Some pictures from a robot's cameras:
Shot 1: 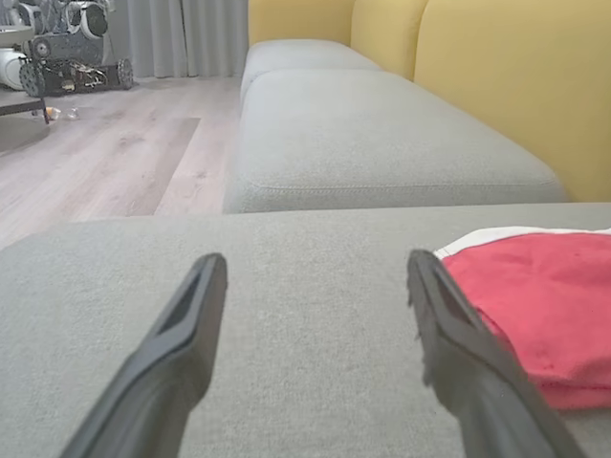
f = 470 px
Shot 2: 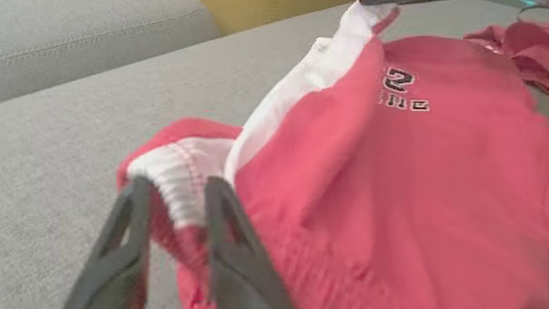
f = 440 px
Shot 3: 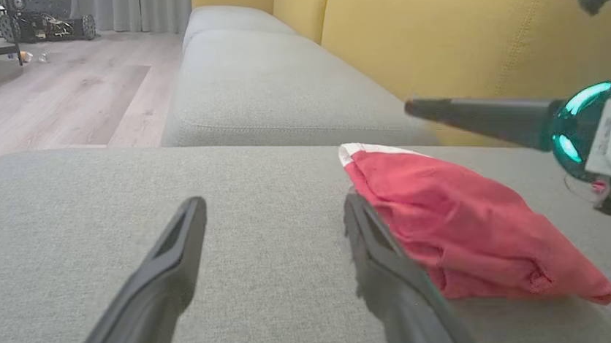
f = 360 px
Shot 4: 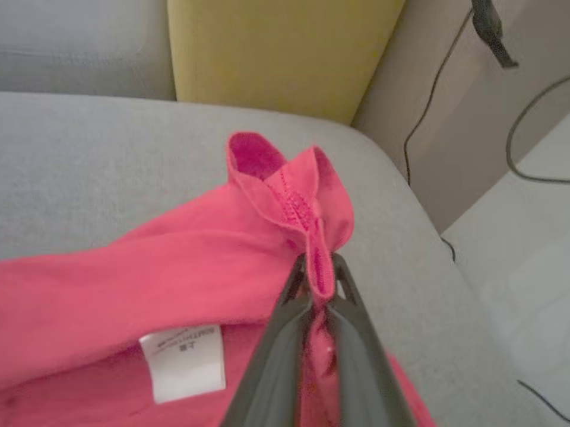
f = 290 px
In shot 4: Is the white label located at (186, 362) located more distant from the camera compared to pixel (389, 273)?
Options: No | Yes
No
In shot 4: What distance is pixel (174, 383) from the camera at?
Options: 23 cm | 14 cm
14 cm
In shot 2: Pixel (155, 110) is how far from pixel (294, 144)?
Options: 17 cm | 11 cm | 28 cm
17 cm
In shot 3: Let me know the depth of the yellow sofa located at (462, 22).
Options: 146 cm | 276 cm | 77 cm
77 cm
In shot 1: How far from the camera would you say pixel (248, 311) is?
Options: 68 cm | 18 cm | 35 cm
35 cm
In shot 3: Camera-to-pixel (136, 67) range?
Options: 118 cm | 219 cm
219 cm
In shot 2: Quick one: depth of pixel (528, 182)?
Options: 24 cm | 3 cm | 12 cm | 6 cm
24 cm
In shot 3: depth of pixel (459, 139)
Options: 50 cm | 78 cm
78 cm
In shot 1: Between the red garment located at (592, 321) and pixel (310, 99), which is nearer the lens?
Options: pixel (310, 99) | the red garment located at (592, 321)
the red garment located at (592, 321)
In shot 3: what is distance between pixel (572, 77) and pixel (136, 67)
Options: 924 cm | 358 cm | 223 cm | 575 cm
223 cm
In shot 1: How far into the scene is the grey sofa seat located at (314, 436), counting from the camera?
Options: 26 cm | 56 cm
26 cm
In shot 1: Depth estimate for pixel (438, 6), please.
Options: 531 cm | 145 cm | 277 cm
145 cm
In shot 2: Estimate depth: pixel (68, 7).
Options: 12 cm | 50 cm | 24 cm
50 cm
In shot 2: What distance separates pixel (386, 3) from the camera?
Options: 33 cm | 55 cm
33 cm
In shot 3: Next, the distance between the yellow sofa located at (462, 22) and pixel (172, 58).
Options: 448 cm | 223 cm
223 cm
